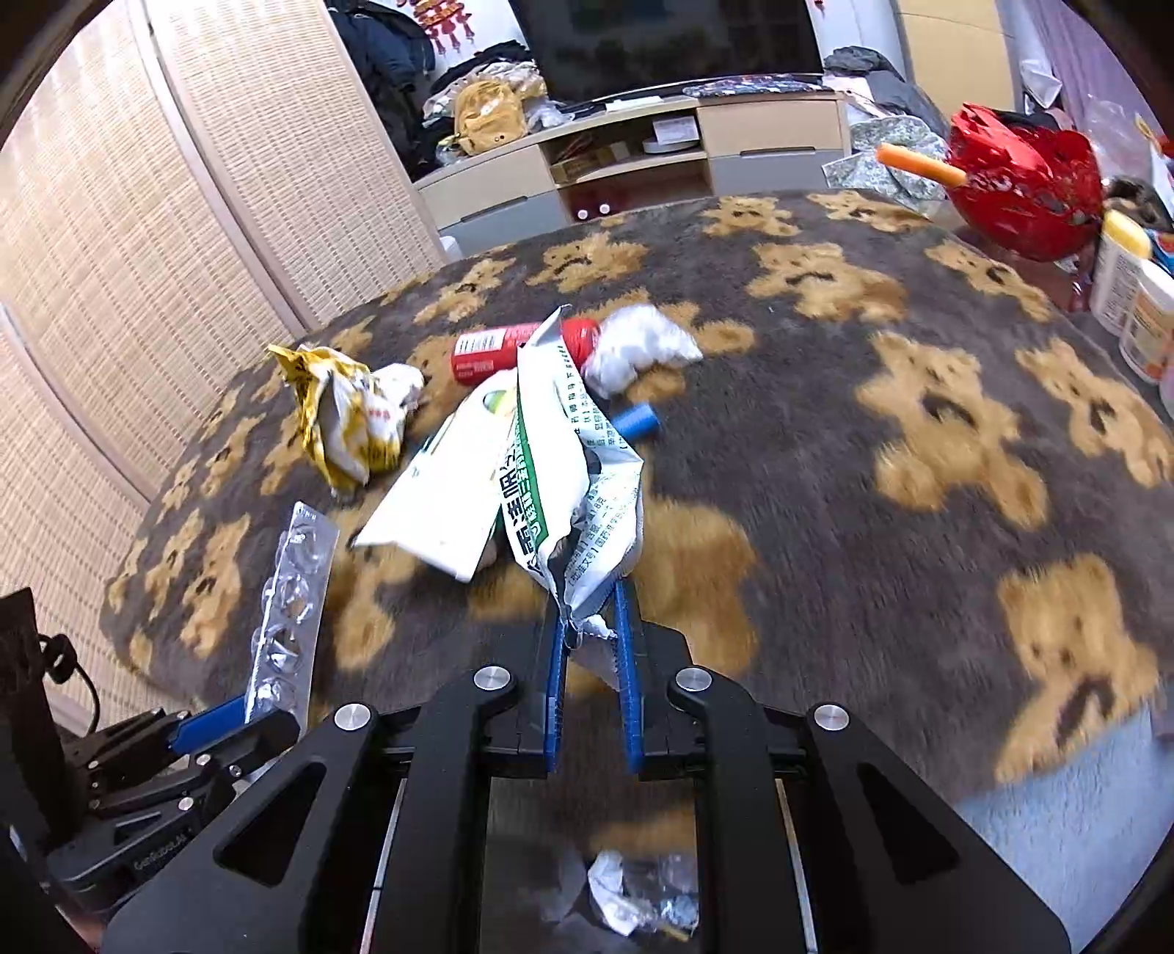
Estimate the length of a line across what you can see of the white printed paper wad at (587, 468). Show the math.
True size ≈ 4.0 cm
Endpoints: (499, 468), (641, 468)
Size in pixels = 641 - 499 = 142 px
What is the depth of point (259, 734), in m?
0.122
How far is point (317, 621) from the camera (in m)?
0.185
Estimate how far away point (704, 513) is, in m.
0.179
